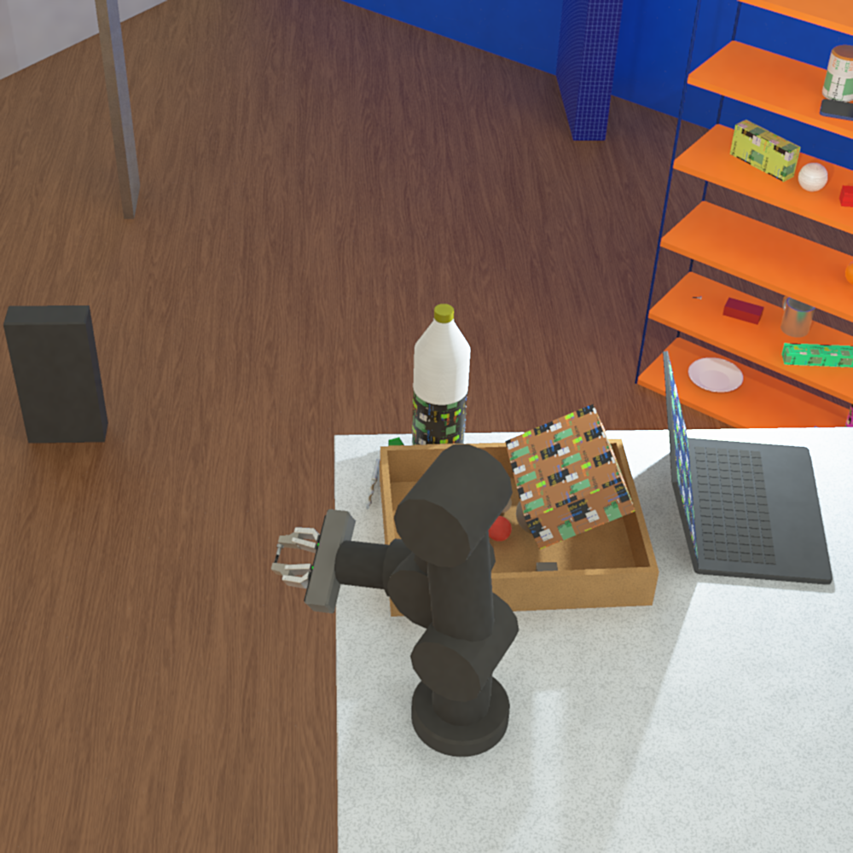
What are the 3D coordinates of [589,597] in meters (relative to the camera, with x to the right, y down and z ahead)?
(0.247, 0.258, 2.118)

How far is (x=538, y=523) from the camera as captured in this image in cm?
207.3

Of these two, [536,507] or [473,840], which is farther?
[536,507]

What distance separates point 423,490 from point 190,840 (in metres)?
1.403

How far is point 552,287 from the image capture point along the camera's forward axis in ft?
13.806

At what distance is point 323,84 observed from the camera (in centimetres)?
512.3

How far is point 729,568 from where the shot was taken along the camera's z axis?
2.188m

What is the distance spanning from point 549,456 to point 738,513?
346mm

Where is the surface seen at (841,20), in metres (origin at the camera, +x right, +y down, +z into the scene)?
(0.885, -0.865, 2.992)

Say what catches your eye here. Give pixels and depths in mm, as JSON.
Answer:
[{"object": "box", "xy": [567, 477], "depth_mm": 2111}, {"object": "bottle", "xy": [440, 382], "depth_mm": 2214}]

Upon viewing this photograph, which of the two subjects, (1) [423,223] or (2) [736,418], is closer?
(2) [736,418]

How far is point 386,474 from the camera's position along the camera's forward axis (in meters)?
2.234

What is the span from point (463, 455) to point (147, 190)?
3101 mm

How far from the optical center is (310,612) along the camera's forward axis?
3.218m

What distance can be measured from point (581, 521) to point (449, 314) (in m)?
0.379

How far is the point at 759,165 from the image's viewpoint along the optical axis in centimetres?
339.6

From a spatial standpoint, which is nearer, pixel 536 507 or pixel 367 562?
pixel 367 562

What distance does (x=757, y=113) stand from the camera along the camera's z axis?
15.793ft
